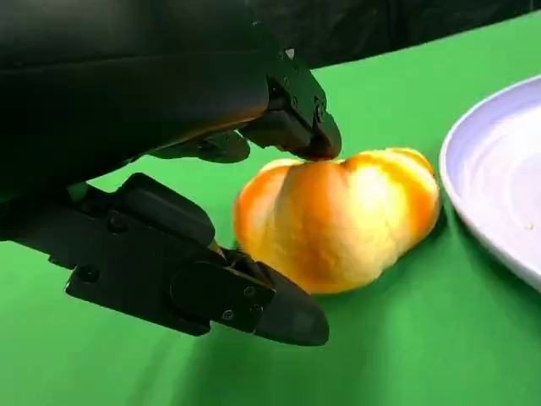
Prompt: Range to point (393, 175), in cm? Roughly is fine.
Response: 16 centimeters

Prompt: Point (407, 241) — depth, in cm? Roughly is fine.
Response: 15 centimeters

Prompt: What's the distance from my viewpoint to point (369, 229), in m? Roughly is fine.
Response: 0.14 meters

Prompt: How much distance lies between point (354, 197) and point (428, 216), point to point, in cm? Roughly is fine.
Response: 4 centimeters

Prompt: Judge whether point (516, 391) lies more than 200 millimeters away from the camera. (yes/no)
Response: no

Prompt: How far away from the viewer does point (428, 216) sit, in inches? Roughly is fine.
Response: 6 inches

